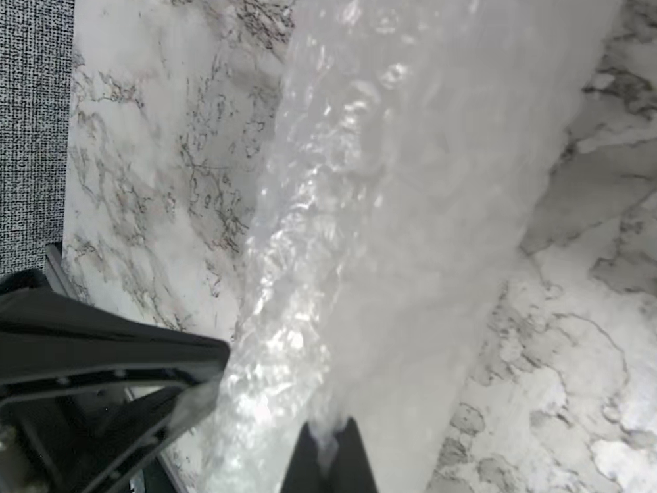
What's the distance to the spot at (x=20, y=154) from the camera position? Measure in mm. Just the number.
539
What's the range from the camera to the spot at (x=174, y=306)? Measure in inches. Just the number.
13.1
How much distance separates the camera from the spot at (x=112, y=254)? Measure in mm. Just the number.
420
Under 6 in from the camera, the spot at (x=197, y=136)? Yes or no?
No.
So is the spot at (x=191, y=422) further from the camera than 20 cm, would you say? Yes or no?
No.
